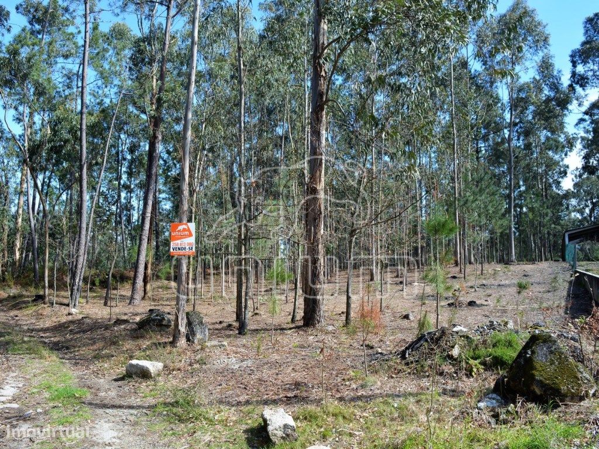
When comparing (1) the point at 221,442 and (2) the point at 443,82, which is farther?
(2) the point at 443,82

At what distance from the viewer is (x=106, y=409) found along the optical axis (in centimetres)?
504

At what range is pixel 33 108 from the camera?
17141mm

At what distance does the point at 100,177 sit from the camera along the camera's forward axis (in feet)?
52.4

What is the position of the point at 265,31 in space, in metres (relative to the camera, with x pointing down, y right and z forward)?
(-7.56, -1.34, 16.52)

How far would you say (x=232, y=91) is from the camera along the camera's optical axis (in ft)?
49.4

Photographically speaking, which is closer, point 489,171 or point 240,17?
point 240,17

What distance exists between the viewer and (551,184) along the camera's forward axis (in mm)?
39094

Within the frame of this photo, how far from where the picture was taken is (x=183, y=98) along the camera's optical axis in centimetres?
1517

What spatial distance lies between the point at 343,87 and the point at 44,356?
13277mm

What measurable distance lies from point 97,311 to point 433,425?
1267cm

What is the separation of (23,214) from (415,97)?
3421cm

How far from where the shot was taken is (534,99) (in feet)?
89.4

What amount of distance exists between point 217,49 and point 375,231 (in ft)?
25.3

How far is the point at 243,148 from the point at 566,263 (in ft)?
70.9

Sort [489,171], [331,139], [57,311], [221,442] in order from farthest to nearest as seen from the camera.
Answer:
[489,171], [331,139], [57,311], [221,442]

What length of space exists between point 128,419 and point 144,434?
0.50 metres

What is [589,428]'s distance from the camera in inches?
134

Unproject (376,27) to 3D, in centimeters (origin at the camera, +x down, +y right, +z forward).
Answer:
(-385, 150, 823)

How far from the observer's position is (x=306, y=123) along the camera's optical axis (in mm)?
13000

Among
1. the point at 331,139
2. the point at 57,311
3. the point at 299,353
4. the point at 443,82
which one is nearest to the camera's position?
the point at 299,353

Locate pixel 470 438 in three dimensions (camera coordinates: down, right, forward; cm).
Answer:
(179, 143, 354)

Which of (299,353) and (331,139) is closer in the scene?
(299,353)
